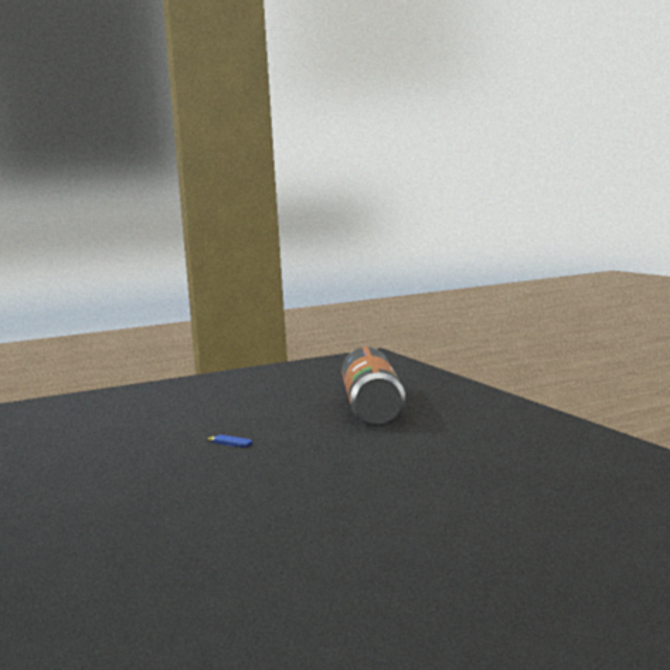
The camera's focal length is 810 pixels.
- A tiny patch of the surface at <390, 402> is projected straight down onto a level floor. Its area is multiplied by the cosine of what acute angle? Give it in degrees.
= 90
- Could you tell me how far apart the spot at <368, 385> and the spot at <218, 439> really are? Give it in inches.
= 5.9
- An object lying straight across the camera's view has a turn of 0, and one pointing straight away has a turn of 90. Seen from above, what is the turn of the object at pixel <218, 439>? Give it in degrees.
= 32
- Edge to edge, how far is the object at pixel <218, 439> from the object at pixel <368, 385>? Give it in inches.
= 4.0
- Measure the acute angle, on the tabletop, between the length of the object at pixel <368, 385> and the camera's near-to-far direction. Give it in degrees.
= 3
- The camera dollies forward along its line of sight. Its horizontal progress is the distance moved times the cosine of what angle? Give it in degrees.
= 11
